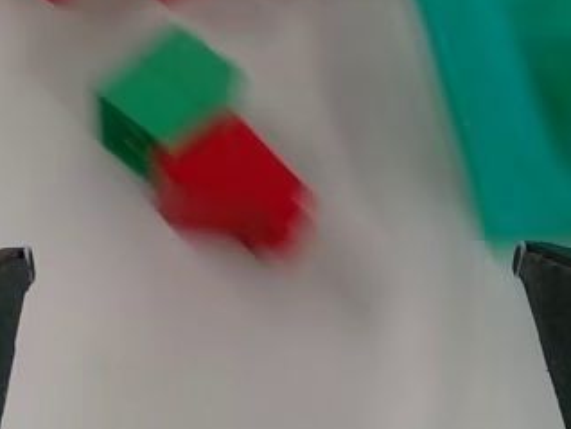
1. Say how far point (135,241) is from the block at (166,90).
48 millimetres
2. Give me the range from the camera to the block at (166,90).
215 millimetres
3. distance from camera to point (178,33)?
227 millimetres
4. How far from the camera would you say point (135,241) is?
221 millimetres
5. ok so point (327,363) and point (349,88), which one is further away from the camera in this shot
point (349,88)
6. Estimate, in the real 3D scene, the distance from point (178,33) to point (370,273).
100 millimetres
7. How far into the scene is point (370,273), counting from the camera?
233 millimetres
